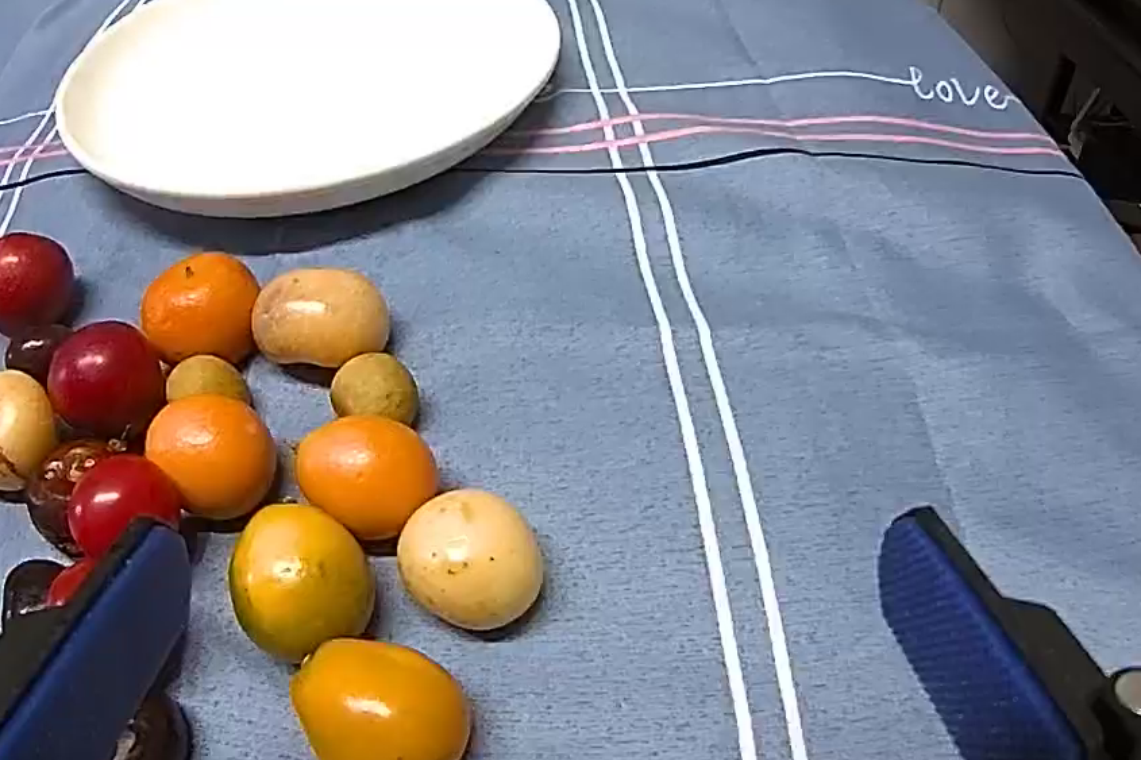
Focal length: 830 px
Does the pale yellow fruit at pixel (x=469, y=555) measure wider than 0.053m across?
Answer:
no
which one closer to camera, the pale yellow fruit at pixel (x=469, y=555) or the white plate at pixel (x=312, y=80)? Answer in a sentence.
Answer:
Of the two, the pale yellow fruit at pixel (x=469, y=555) and the white plate at pixel (x=312, y=80), the one nearest the camera is the pale yellow fruit.
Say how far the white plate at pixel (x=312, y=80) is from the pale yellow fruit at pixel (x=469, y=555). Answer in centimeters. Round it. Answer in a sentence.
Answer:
The estimated distance from the pale yellow fruit at pixel (x=469, y=555) to the white plate at pixel (x=312, y=80) is 30cm.
